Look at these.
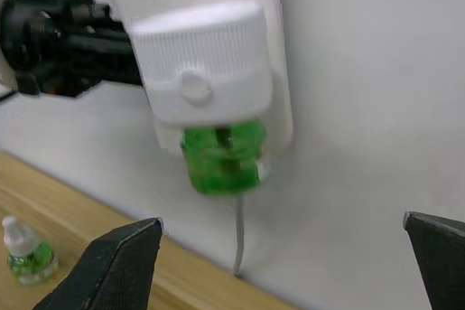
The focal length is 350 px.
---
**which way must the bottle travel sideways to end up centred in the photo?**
Right.

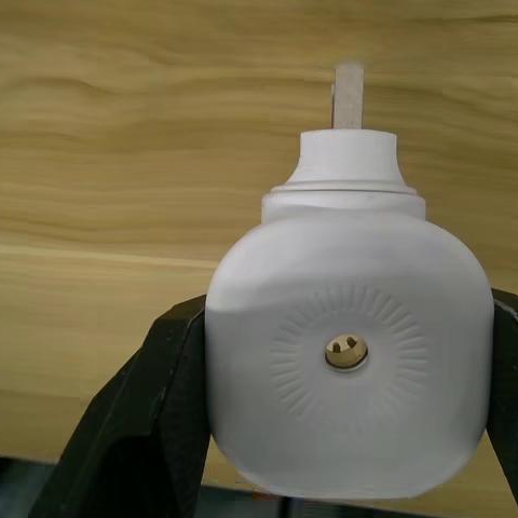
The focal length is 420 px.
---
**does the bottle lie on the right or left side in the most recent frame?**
Right.

